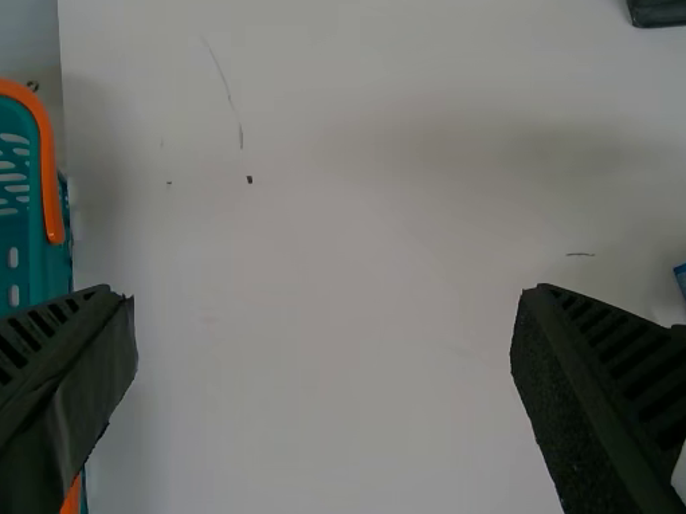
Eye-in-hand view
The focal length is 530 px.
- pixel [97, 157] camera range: 39 centimetres
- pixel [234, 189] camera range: 39 centimetres
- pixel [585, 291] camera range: 39 centimetres
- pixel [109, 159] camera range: 39 centimetres
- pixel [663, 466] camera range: 7 centimetres
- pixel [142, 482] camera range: 33 centimetres
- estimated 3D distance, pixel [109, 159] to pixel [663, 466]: 40 centimetres
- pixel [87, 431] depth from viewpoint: 9 centimetres
